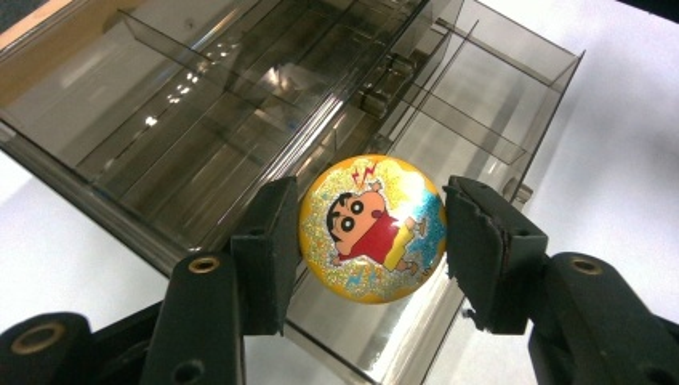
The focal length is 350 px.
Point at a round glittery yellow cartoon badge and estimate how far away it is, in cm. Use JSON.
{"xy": [370, 212], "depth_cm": 8.7}
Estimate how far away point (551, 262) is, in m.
0.067
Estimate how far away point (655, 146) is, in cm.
25.2
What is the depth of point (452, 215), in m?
0.089
